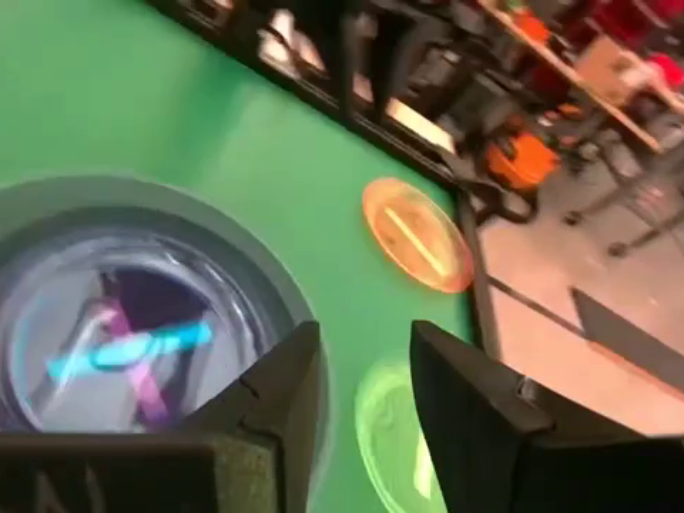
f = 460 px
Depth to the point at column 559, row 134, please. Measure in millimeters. 2907
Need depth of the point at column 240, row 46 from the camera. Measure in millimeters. 554
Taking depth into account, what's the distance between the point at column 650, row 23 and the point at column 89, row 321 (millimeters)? 4698
